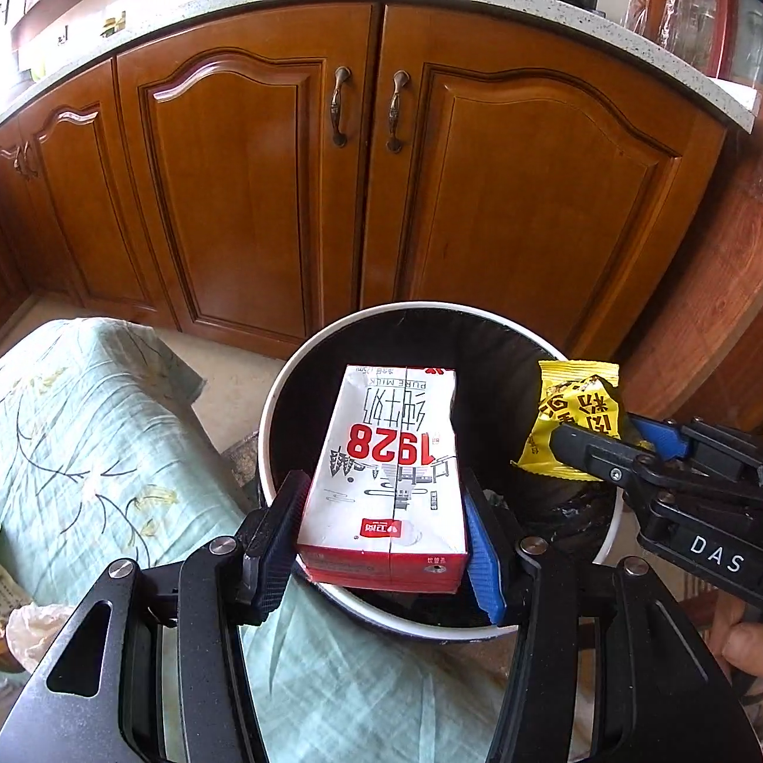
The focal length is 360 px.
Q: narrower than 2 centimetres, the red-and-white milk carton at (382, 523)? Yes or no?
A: no
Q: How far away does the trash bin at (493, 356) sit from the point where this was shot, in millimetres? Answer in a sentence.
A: The camera sees the trash bin at (493, 356) at a depth of 252 millimetres.
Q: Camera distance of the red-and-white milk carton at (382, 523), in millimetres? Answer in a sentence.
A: In camera coordinates, the red-and-white milk carton at (382, 523) has a depth of 94 millimetres.
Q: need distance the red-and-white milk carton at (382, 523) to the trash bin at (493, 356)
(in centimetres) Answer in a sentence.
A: A straight line from the red-and-white milk carton at (382, 523) to the trash bin at (493, 356) would be 18.7 centimetres long.
